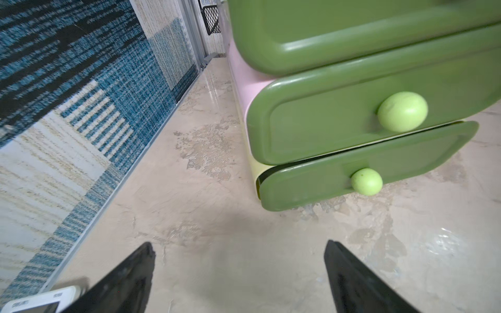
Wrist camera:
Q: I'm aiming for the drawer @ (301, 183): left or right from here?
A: right
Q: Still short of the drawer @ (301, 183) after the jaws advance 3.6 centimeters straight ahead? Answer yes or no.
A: Yes.
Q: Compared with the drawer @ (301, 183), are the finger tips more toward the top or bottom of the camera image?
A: Bottom.
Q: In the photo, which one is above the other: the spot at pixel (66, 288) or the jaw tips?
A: The jaw tips.
